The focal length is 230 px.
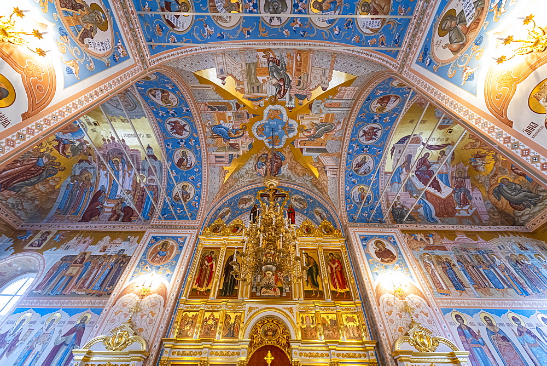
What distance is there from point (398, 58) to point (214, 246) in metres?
9.07

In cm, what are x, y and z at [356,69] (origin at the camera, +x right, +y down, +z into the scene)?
(265, -363, 736)

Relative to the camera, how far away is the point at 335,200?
10.5 m

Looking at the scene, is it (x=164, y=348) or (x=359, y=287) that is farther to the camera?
(x=359, y=287)

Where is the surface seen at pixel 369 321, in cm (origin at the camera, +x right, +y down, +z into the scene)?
(316, 454, 757)

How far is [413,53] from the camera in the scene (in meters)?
5.68

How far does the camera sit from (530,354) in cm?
685

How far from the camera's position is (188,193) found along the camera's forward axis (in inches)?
400

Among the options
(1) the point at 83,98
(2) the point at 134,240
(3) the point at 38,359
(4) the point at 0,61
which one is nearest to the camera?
(4) the point at 0,61

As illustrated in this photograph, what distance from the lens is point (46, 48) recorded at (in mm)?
3863

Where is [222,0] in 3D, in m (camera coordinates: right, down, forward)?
(-1.23, -4.45, 5.61)

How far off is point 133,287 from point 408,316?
29.7 ft

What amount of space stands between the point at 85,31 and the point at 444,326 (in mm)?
11855

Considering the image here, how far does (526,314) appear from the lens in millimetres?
7676

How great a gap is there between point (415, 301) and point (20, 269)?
48.2 ft

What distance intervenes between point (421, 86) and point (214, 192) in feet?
27.8

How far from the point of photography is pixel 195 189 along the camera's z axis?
1020 centimetres

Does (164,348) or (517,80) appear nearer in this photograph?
(517,80)

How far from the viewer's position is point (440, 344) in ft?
21.5

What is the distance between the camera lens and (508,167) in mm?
9453

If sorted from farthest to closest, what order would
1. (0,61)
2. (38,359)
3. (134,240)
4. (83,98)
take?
(134,240) → (38,359) → (83,98) → (0,61)

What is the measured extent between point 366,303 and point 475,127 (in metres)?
6.37

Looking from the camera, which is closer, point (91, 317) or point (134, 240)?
point (91, 317)
